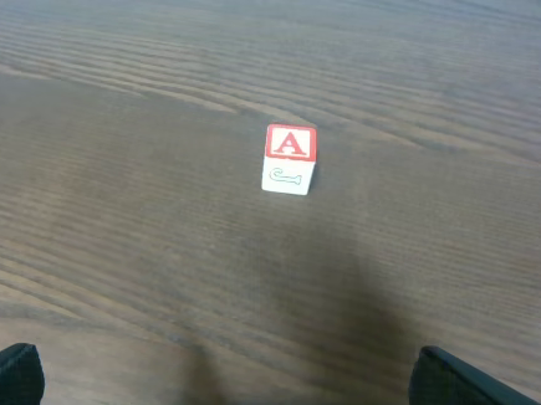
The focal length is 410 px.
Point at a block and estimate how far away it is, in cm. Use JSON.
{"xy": [290, 148], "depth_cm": 24.0}
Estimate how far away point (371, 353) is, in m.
0.201
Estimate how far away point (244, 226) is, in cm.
24.6
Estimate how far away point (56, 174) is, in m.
0.272
